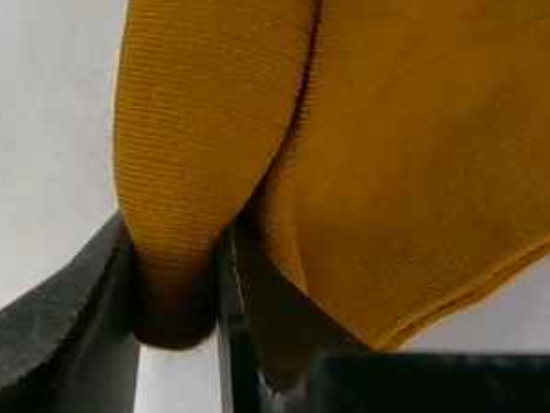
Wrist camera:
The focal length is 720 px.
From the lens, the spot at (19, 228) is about 0.17m away.
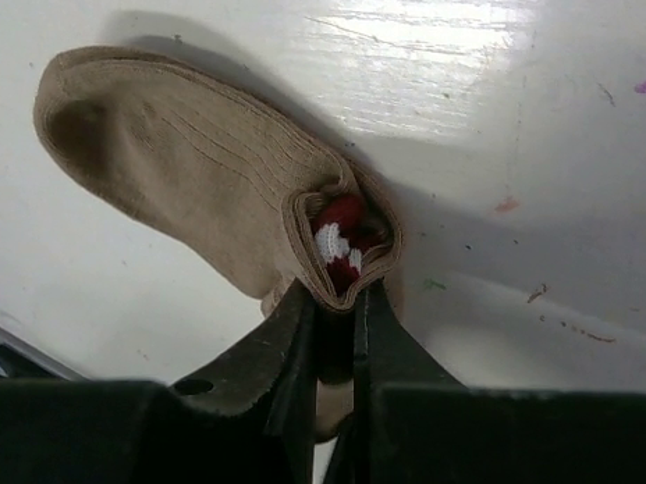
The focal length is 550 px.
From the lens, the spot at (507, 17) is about 0.10m away.
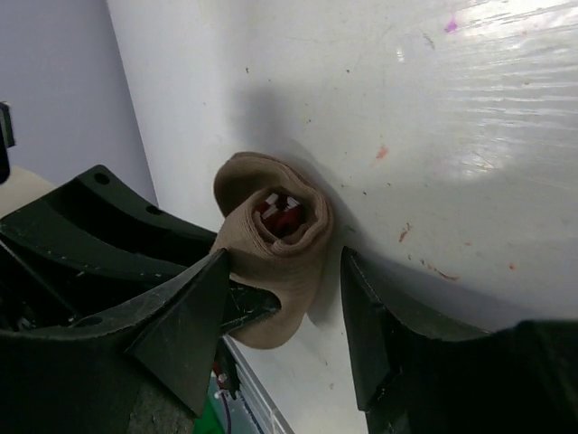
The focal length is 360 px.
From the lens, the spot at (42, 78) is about 0.57m away.
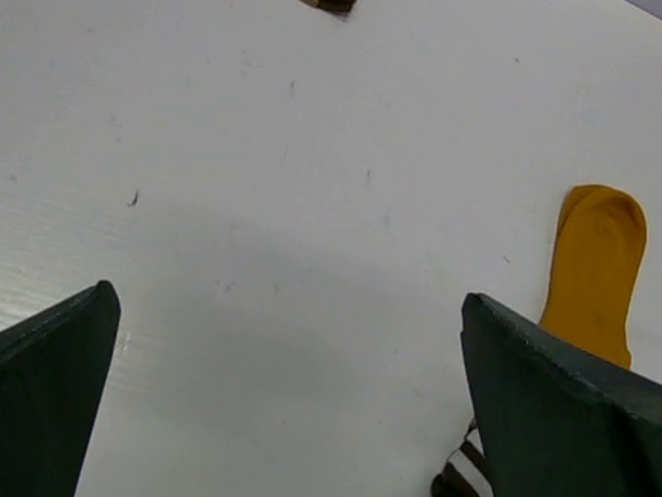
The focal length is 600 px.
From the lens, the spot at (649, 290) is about 0.51m away.
